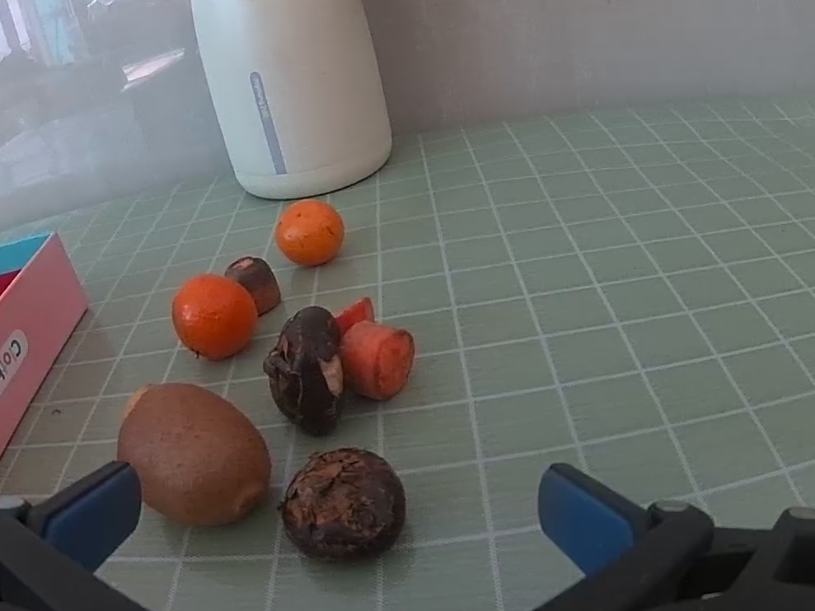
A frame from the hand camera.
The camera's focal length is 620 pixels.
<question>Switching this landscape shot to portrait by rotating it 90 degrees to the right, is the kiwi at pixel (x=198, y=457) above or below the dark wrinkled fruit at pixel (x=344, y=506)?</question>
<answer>Above</answer>
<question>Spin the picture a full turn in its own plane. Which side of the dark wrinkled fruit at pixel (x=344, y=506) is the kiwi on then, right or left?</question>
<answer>Left</answer>
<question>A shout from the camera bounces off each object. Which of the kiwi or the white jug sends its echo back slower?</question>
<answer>The white jug</answer>
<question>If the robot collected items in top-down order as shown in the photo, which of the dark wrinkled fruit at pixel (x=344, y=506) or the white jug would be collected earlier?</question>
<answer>The white jug</answer>
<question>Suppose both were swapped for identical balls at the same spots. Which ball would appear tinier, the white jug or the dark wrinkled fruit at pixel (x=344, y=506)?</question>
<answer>The white jug</answer>
